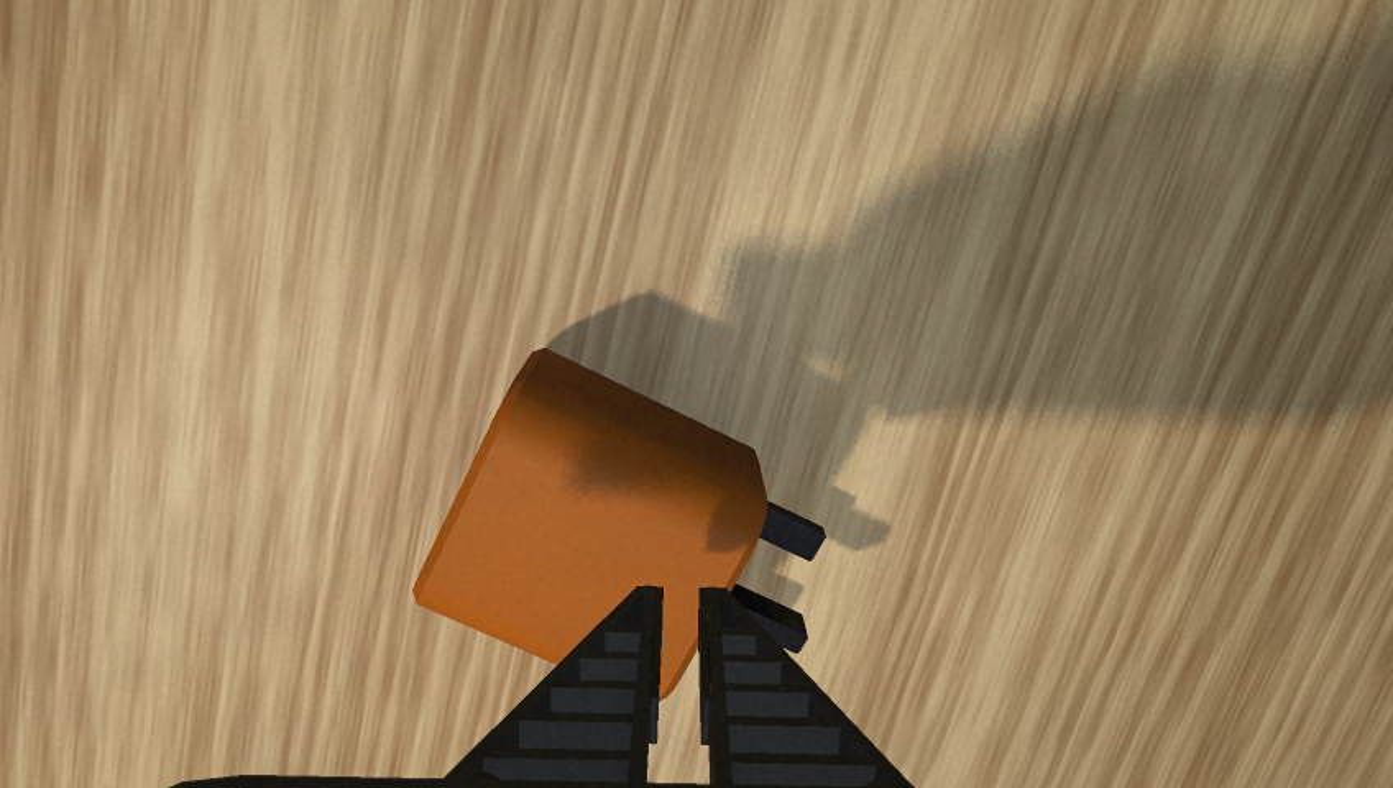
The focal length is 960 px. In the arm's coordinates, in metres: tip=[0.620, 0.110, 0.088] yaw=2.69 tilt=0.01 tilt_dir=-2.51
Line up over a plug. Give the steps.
Plug: pixel (603, 519)
Going straight down, the gripper lands at: (680, 558)
Offset right in the picture ≈ -0.013 m
Offset up in the picture ≈ 0.006 m
Picture right, in the arm's axes = (cos(yaw), sin(yaw)) = (cos(2.69), sin(2.69)) = (-0.900, 0.436)
Picture up, in the arm's axes = (-sin(yaw), cos(yaw)) = (-0.436, -0.900)
Move = offset right × picture right + offset up × picture up = -0.013 × (-0.900, 0.436) + 0.006 × (-0.436, -0.900) = (0.009, -0.011) m
Goal = tip + move = (0.620, 0.110) + (0.009, -0.011) = (0.629, 0.099) m
Distance to move = √(0.009² + (-0.011)²) = 0.014 m
Lined up before moving (within 0.02 m)? 0.014 < 0.02, so yes
